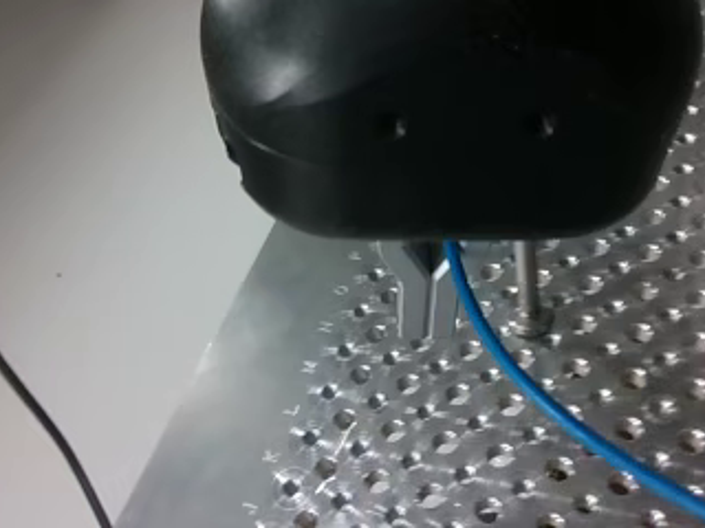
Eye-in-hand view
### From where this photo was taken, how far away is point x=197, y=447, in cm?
26.2cm, roughly.

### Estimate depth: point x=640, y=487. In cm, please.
The camera is 21.3cm from point x=640, y=487.

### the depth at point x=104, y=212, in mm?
About 1342mm from the camera.

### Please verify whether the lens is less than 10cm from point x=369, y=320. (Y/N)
N

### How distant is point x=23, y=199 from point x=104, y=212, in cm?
I get 23.8cm.

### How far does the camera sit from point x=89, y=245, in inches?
It's roughly 51.1in from the lens.

